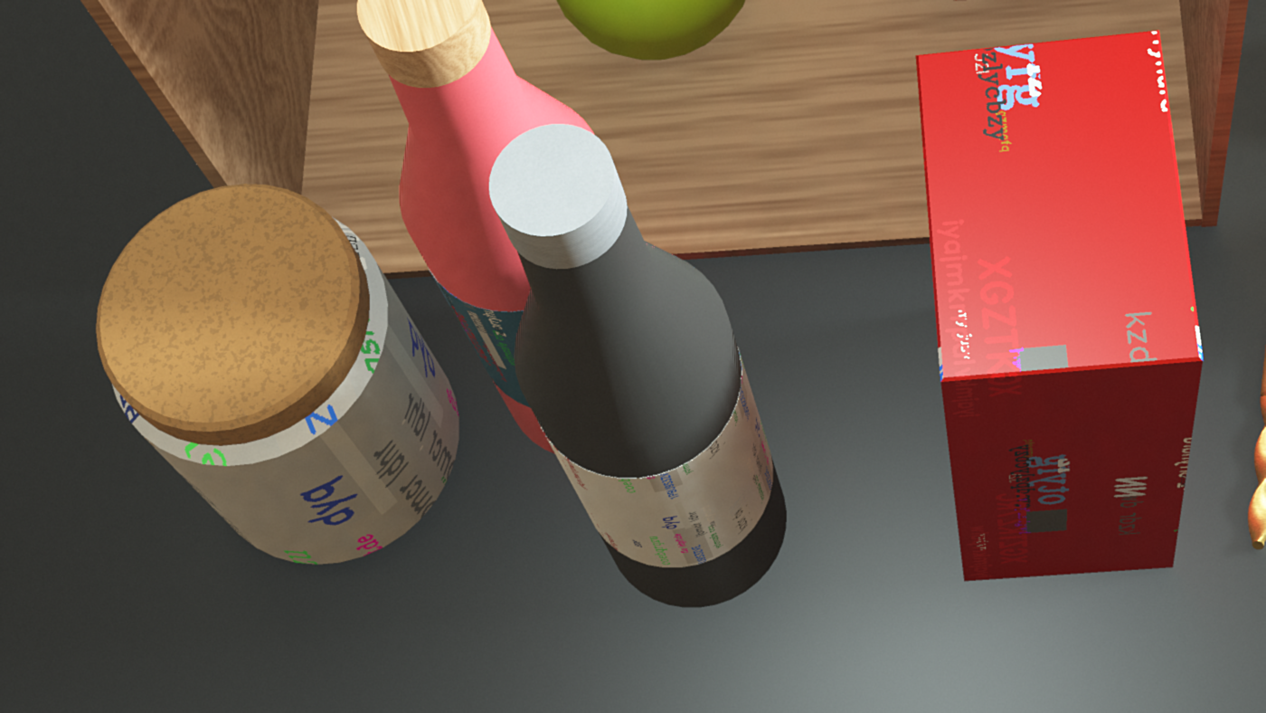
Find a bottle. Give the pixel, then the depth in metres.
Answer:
(636, 379), 0.569 metres

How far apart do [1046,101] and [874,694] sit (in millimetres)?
205

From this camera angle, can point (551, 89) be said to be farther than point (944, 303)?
Yes

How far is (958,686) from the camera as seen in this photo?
68.4 centimetres

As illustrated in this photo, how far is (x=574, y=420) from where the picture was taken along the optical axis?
0.583m

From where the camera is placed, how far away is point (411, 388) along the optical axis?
690 millimetres

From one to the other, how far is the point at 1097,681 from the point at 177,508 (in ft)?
1.030

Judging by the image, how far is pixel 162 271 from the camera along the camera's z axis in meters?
0.661

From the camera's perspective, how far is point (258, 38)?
2.486ft

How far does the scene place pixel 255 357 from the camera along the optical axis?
2.111ft

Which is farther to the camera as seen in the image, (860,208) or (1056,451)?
(860,208)

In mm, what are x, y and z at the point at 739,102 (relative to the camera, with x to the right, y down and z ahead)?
(38, -90, 780)

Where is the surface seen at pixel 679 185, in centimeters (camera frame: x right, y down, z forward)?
(1.6, -6.0, 77.0)

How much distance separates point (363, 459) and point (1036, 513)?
205 millimetres

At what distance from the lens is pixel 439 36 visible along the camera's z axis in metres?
0.538

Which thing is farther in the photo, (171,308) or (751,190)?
(751,190)

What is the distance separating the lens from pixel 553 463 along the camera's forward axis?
73.9 cm

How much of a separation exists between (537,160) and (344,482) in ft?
0.646

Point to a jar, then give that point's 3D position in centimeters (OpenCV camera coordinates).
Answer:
(278,373), at (-10.3, 0.5, 64.0)
